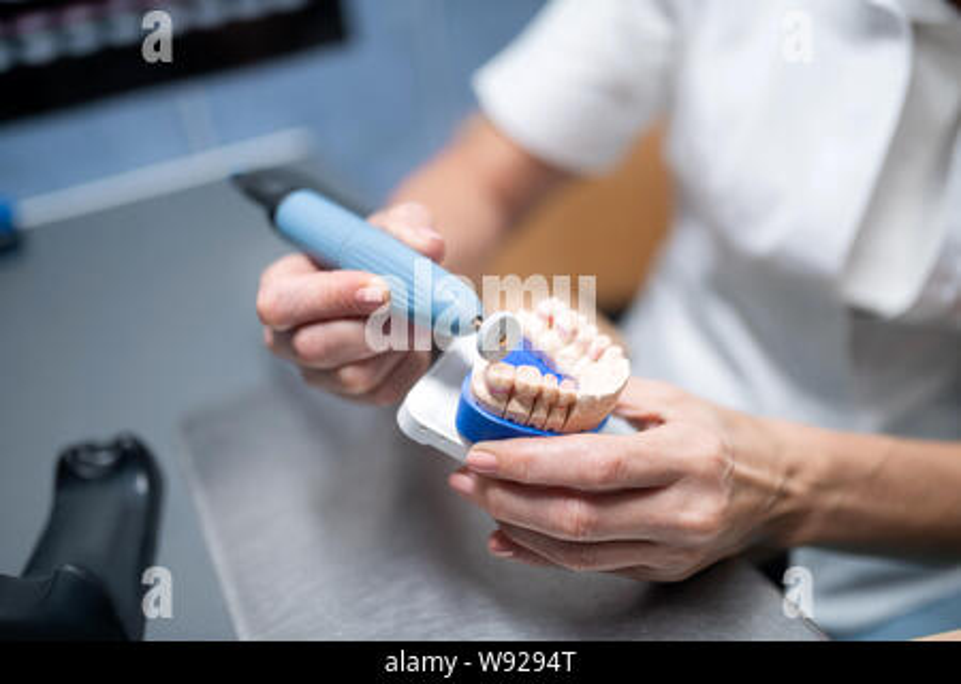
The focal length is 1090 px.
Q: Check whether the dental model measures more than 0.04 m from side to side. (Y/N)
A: Y
